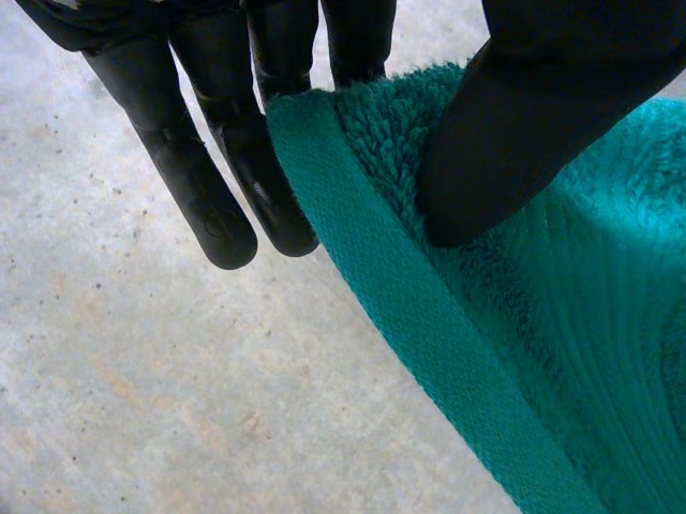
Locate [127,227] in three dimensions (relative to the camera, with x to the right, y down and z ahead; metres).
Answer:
(-0.371, -0.057, 0.715)

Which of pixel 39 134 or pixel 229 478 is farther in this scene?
pixel 39 134

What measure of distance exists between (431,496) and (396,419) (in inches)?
4.91

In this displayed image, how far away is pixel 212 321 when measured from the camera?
0.686m

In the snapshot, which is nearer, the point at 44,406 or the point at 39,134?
the point at 44,406

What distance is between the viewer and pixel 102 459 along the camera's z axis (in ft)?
2.005

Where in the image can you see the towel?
[557, 352]

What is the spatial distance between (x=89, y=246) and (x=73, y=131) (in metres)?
0.228

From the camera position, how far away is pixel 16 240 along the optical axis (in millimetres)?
688

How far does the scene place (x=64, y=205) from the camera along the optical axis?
0.715 metres

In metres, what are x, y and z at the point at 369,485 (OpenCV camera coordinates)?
(0.039, 0.345, 0.640)

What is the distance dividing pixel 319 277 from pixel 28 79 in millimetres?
657

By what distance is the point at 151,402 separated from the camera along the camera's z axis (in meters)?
0.640

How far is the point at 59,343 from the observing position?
2.133 ft

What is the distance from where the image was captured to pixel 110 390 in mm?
639

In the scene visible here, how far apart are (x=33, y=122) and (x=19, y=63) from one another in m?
0.133

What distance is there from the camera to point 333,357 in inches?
27.21
